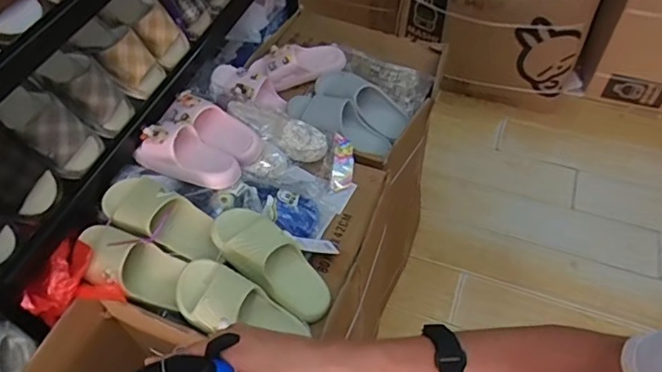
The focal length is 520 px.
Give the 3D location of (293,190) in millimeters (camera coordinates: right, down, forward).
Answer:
(-74, 9, 1032)

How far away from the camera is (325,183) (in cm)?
103.7

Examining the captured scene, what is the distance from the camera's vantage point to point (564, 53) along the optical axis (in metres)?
1.915

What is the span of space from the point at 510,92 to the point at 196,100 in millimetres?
1531

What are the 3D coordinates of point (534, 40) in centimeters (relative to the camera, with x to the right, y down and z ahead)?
(73.3, -52.5, 189.1)

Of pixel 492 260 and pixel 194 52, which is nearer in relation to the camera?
pixel 194 52

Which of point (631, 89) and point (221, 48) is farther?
point (631, 89)

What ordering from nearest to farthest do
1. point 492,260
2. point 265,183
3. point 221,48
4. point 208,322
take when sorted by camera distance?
point 208,322, point 265,183, point 221,48, point 492,260

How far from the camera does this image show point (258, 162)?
1032mm

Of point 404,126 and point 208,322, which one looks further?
point 404,126

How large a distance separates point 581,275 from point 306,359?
1540mm

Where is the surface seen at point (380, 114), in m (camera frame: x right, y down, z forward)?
(0.113, -0.164, 1.199)

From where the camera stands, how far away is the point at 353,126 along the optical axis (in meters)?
1.180

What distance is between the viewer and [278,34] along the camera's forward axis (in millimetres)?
1375

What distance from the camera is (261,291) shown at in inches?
32.12

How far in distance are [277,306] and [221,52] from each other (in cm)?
81.8

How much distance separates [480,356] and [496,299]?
1.318m

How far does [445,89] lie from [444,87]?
0.083 feet

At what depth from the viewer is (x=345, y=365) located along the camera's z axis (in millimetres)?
442

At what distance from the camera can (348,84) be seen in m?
1.255

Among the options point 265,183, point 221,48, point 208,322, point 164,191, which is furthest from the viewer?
point 221,48

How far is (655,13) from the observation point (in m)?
1.733

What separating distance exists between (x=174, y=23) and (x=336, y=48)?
41.6 cm
